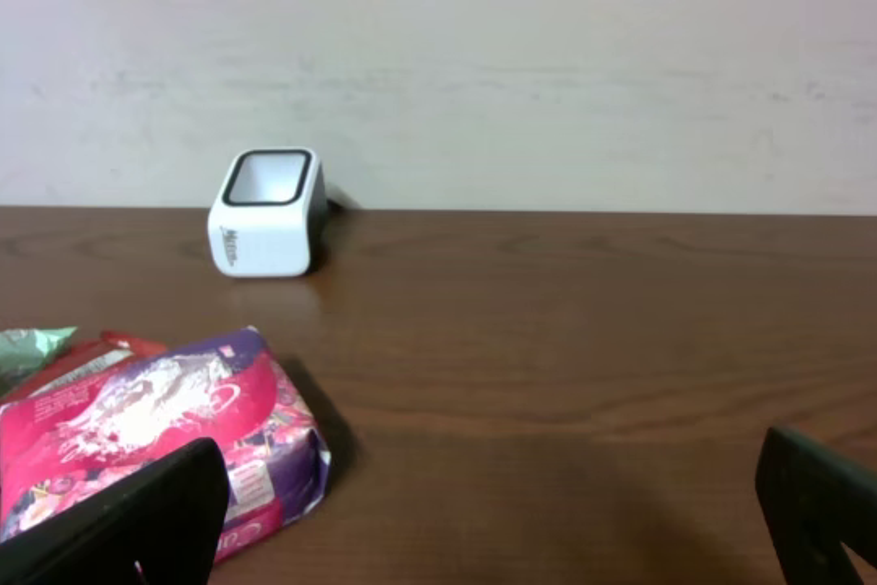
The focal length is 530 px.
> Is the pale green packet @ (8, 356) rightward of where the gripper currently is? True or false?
false
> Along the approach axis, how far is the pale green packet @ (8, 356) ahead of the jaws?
about 20.9 cm
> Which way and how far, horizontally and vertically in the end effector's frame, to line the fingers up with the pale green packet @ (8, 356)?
left: 30.1 cm and down: 10.4 cm
